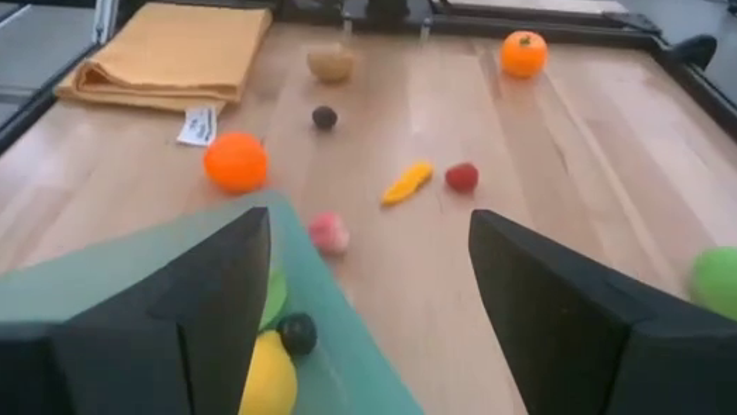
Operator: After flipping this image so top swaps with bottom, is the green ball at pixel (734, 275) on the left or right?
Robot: right
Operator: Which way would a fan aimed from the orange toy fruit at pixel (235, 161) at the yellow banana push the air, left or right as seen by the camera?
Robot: right
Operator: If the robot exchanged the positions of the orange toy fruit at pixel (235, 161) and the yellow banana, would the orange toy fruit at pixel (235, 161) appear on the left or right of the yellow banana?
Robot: right
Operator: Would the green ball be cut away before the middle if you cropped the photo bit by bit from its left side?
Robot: no
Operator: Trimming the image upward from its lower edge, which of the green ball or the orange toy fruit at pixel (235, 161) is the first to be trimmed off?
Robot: the green ball
